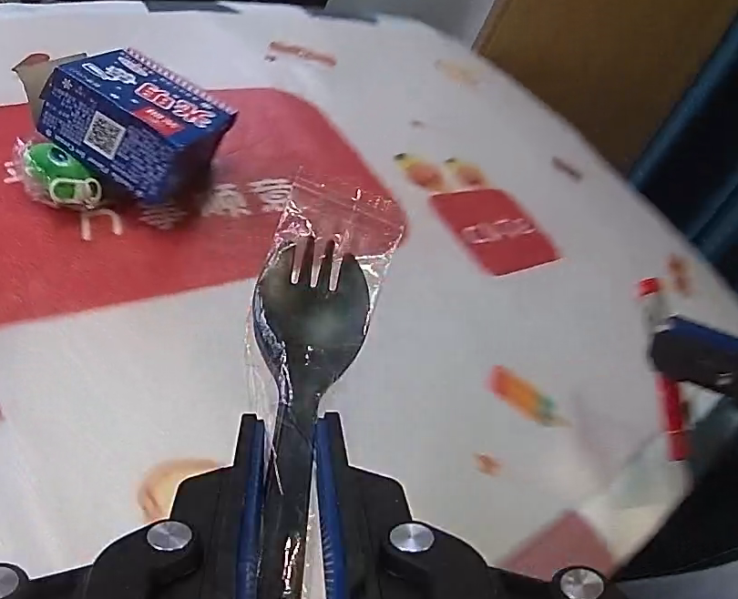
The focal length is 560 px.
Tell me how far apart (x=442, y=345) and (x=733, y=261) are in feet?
1.719

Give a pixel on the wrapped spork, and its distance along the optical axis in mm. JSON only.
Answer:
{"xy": [304, 334], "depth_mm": 131}

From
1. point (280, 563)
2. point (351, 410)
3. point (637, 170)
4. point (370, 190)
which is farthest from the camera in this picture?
point (637, 170)

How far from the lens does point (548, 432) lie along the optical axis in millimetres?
289

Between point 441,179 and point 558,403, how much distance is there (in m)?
0.188

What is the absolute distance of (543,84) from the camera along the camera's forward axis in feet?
2.345

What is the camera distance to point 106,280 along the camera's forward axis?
241 millimetres

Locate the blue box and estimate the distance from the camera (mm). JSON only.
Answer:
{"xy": [135, 125], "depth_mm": 239}

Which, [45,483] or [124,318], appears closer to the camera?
[45,483]

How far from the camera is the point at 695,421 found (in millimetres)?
353

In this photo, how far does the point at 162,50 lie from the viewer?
1.301ft

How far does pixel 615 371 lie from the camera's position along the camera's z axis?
0.346m

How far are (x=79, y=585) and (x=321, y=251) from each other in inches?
3.89

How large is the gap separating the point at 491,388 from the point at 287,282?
186 mm

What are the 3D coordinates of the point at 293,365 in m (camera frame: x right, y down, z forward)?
(-0.017, 0.015, 0.128)

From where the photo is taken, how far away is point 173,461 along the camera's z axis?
202 mm

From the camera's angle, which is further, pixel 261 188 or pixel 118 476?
pixel 261 188

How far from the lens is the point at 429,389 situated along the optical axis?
10.88 inches

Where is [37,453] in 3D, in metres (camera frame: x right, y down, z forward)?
(-0.123, 0.060, 0.179)
